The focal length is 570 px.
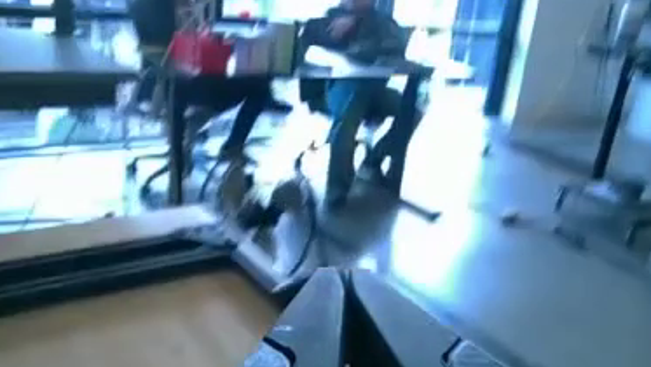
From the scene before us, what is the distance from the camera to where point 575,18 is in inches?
176.22

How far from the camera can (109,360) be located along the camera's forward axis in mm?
467

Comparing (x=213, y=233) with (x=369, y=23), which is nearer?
(x=213, y=233)

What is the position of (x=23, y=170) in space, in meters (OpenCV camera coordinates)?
(-1.732, -0.075, 3.161)

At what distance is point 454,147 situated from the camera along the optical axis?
15.526 ft

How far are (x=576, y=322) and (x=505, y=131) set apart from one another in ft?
9.841

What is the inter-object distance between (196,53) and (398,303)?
2404mm

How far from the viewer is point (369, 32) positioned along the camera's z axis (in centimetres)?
301.3

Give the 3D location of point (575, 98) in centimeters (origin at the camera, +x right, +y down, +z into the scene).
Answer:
(197.7, -67.2, 462.6)

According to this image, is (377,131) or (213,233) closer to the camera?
(213,233)

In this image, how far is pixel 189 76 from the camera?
238.6 cm

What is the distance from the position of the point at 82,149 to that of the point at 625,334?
10.376ft

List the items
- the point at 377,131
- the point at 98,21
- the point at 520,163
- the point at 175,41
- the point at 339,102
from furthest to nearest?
1. the point at 520,163
2. the point at 377,131
3. the point at 339,102
4. the point at 98,21
5. the point at 175,41

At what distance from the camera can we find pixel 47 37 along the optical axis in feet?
4.222

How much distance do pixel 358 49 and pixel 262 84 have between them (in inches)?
23.44

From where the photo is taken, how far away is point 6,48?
43.26 inches

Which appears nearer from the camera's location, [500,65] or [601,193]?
[601,193]

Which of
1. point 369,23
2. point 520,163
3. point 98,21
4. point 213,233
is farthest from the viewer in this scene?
point 520,163

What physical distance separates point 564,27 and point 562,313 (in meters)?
2.915

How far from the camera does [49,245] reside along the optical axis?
62.0 cm

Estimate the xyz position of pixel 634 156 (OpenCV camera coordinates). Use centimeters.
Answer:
(218.1, -19.0, 412.5)

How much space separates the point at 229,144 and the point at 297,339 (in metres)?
2.800

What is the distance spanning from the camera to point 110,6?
2.792 metres
